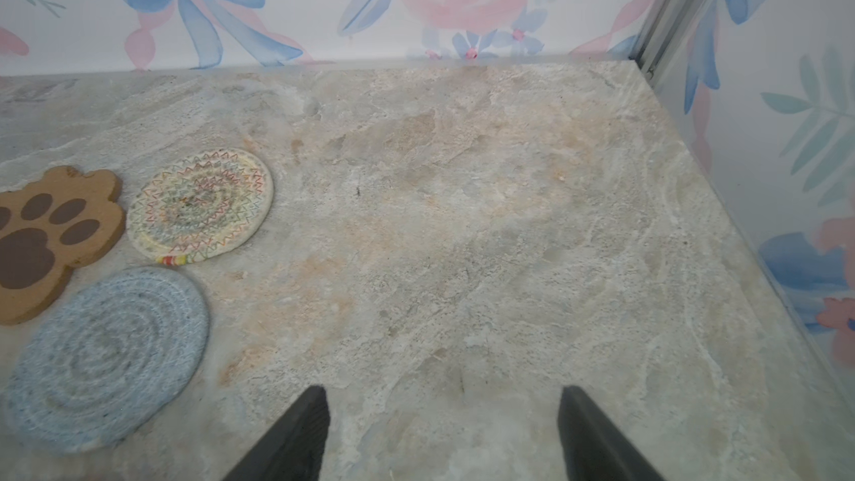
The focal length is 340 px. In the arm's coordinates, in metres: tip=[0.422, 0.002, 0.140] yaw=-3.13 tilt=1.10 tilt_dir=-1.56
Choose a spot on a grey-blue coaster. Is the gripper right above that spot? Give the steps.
Grey-blue coaster: pixel (112, 355)
Where the gripper would land: (435, 443)
Error right in the picture ≈ -0.202 m
Error up in the picture ≈ 0.043 m
Picture right, in the arm's axes = (cos(yaw), sin(yaw)) = (cos(-3.13), sin(-3.13)) = (-1.000, -0.012)
Picture up, in the arm's axes = (-sin(yaw), cos(yaw)) = (0.012, -1.000)
Move = error right × picture right + error up × picture up = -0.202 × (-1.000, -0.012) + 0.043 × (0.012, -1.000) = (0.203, -0.041) m
New position = tip + move = (0.422, 0.002) + (0.203, -0.041) = (0.625, -0.039) m
Distance to move = √(0.203² + (-0.041)²) = 0.207 m
Lined up (within 0.02 m)? 0.207 ≥ 0.02, so no
